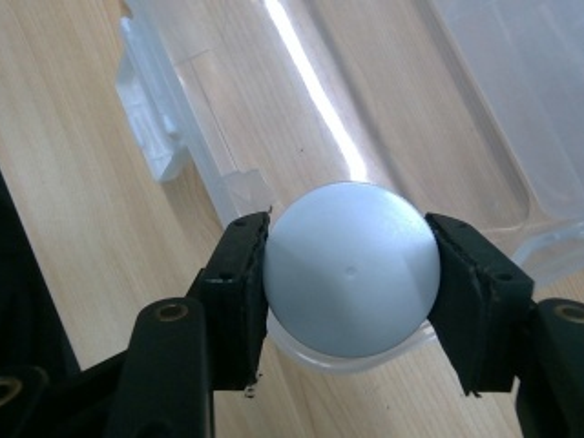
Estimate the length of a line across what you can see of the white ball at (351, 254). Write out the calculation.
Physical size ≈ 3.7 cm
Edge pixels: (351, 183), (351, 356)
Apparent size = 356 − 183 = 173 px
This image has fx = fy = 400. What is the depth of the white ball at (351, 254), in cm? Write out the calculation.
Distance from the camera = focal length × physical size / apparent size = 400 × 3.7 / 173 = 8.6 cm
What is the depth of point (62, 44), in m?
0.29
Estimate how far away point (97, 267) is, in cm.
27.1
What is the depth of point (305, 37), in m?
0.28
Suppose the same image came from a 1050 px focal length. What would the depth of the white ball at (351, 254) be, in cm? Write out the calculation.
Distance from the camera = focal length × physical size / apparent size = 1050 × 3.7 / 173 = 22.5 cm
